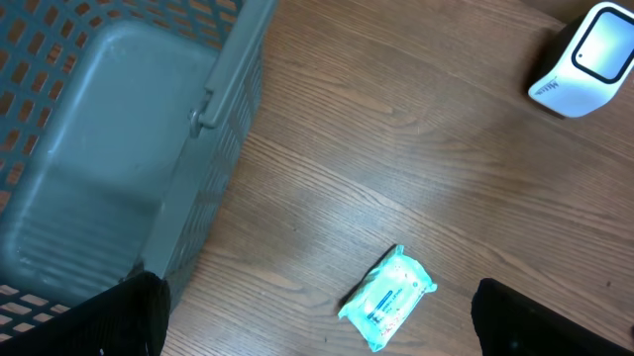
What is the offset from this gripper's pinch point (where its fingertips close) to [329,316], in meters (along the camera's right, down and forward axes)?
(0.015, 0.154, 0.341)

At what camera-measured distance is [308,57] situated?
470mm

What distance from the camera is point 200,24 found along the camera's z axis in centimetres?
38.3

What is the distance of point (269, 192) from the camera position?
17.59 inches

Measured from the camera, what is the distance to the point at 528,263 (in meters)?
0.463

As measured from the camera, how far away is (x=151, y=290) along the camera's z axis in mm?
90

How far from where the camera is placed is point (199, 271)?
1.413ft

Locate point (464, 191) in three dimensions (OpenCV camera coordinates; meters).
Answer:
(0.211, 0.018, 0.467)

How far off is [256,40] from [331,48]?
11.56 inches

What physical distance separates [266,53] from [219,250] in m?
0.287

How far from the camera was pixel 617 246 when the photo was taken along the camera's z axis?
18.70 inches

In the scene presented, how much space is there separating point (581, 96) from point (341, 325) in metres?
0.452

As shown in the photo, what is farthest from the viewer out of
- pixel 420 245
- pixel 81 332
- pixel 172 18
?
pixel 420 245

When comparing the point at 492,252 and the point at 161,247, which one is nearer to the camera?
the point at 161,247

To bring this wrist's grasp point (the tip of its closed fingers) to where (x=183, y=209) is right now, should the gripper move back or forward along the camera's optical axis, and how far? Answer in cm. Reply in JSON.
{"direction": "forward", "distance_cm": 11.5}

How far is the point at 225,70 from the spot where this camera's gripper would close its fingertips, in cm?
15.4

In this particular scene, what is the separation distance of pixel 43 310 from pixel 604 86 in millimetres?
748

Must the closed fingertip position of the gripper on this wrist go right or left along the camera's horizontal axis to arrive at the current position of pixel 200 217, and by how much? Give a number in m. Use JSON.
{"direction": "left", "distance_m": 0.120}

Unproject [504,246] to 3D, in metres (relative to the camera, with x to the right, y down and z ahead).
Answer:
(0.269, 0.098, 0.463)

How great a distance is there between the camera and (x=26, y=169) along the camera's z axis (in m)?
0.402

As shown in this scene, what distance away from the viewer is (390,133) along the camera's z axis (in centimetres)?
46.7

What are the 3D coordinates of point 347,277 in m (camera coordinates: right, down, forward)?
(0.039, 0.135, 0.443)

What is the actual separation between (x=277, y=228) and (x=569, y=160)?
448 mm

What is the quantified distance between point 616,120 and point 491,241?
0.283 metres

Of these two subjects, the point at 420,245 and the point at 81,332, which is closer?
the point at 81,332

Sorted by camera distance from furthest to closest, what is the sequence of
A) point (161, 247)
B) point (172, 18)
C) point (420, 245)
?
1. point (420, 245)
2. point (172, 18)
3. point (161, 247)

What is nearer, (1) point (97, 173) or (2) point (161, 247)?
(2) point (161, 247)
